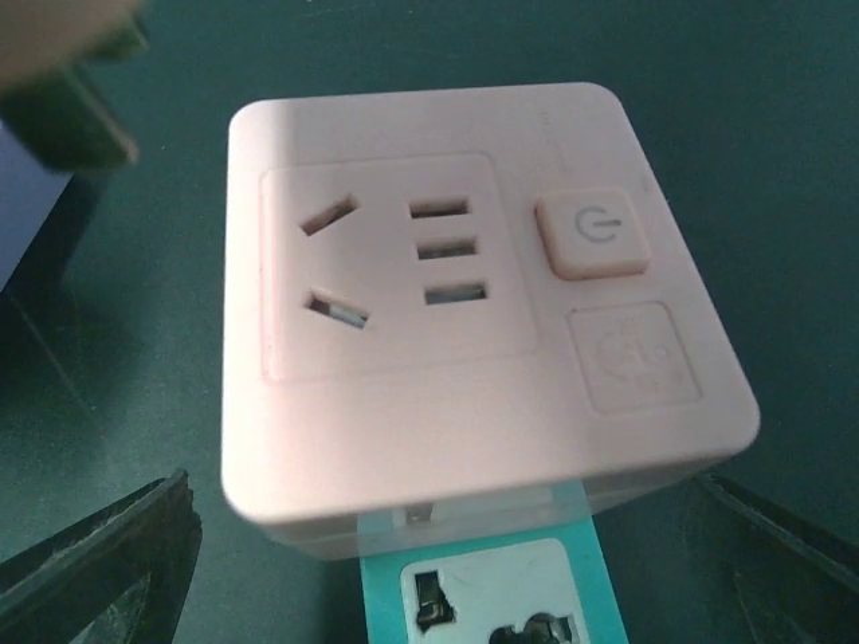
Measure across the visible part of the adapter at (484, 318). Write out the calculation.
Real span ≈ 5.7 cm
Edge pixels: (225, 333), (711, 305)
Apparent span = √((711 − 225)² + (333 − 305)²) = 487 px
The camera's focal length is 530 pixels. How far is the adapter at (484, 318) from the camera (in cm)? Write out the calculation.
Depth = focal length × real span / apparent span = 530 × 5.7 / 487 = 6.2 cm
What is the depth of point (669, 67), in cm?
22.0
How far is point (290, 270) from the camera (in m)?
0.062
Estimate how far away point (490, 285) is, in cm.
6.2
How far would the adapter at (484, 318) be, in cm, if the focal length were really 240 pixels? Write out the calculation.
Depth = focal length × real span / apparent span = 240 × 5.7 / 487 = 2.8 cm
